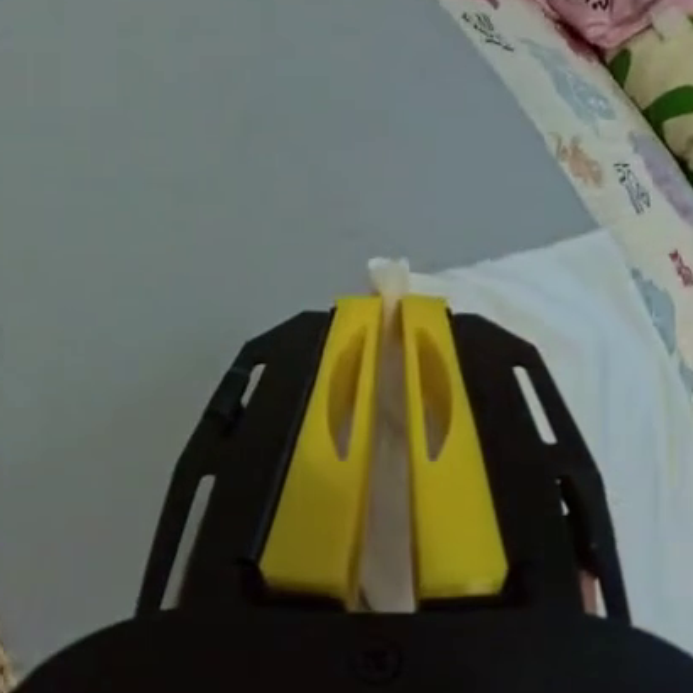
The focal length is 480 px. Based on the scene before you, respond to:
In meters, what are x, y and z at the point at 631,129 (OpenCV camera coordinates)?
(0.516, -0.386, 0.706)

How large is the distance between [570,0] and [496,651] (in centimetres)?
108.9

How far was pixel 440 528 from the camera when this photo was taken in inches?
2.79

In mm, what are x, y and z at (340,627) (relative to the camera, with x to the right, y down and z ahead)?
(-1, 35, 54)

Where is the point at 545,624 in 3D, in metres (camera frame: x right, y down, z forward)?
(0.024, 0.036, 0.052)

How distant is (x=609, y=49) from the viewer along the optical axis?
797mm

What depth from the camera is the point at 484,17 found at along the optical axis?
57.7 centimetres

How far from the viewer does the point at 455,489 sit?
76 millimetres

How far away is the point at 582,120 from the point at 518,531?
71.3 cm

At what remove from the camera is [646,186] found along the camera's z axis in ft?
2.04

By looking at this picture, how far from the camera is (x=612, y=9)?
0.72 m

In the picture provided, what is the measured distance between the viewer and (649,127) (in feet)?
2.60

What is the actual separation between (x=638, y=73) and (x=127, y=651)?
1140 mm

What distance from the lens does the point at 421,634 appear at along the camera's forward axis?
0.05 meters

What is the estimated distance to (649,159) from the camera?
0.69m
